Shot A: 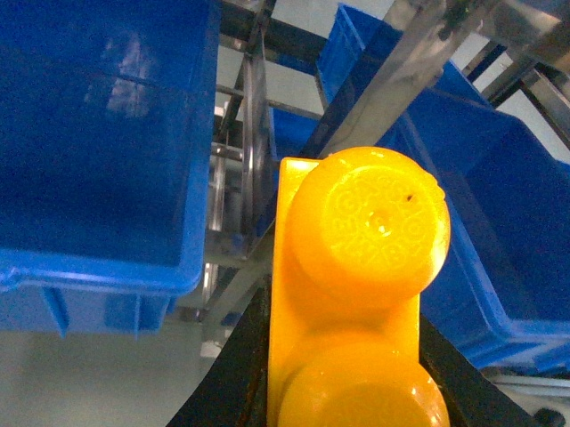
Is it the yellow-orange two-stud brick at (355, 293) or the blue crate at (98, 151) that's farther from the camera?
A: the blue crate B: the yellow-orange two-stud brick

A

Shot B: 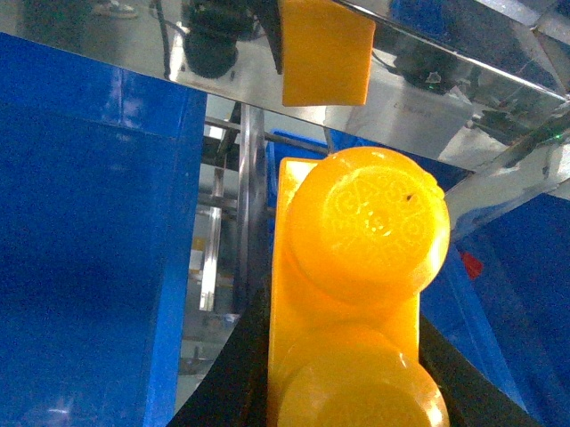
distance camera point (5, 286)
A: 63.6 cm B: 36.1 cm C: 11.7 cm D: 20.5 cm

B

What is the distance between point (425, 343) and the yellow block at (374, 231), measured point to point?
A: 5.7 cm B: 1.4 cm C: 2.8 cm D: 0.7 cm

C

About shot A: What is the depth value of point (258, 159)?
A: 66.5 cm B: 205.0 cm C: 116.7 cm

A

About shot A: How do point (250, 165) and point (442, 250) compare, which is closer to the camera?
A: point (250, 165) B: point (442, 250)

B

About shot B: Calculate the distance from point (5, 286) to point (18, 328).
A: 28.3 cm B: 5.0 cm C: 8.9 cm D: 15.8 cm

B

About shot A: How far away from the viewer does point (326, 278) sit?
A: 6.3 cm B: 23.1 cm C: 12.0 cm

A

